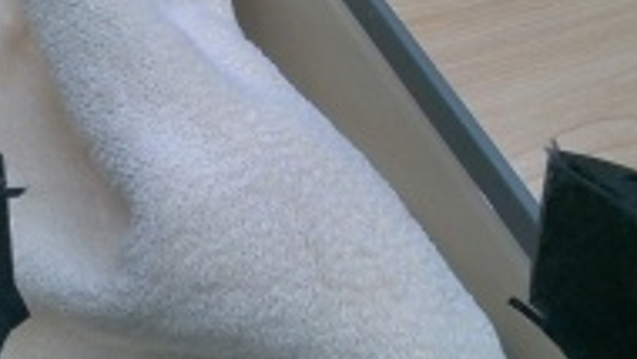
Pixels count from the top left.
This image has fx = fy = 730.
(1) In this picture, how far from the camera is the towel near 159,122? Reply in plain English.
Solution: The distance from the camera to the towel near 159,122 is 15.9 cm.
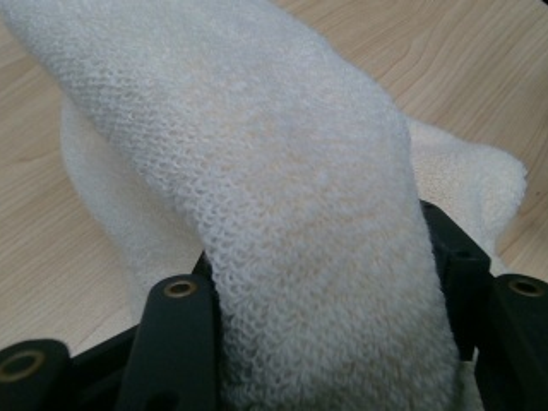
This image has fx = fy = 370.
(2) In this picture, how far from the camera is the surface at 86,221? Reply in plain English.
Solution: The distance from the camera to the surface at 86,221 is 19.8 cm.
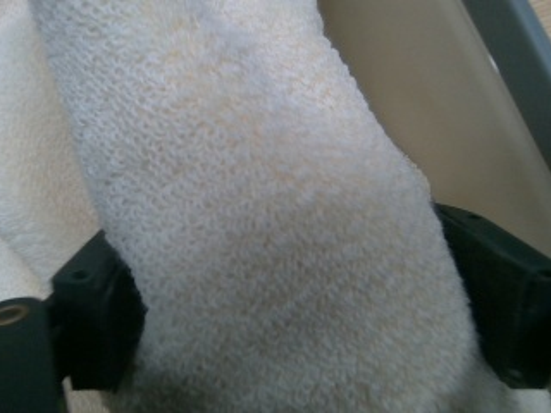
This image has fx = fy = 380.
(3) In this picture, how far from the camera is the folded cream towel near 252,198? Reply in plain English.
Solution: The distance from the camera to the folded cream towel near 252,198 is 6.6 cm.
